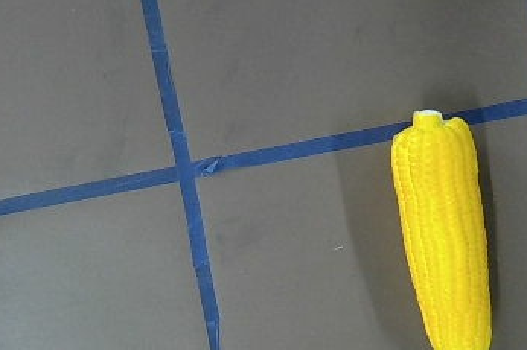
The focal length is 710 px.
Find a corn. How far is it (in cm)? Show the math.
Position in the image: (433, 154)
Opposite edges: (406, 259), (486, 249)
Span in pixels = √((486 - 406)² + (259 - 249)²) = 81 px
Physical span ≈ 4.8 cm
Depth = focal length × physical span / span in pixels = 710 × 4.8 / 81 = 42.1 cm
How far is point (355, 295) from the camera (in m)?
0.482
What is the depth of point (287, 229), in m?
0.470
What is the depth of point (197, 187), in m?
0.461
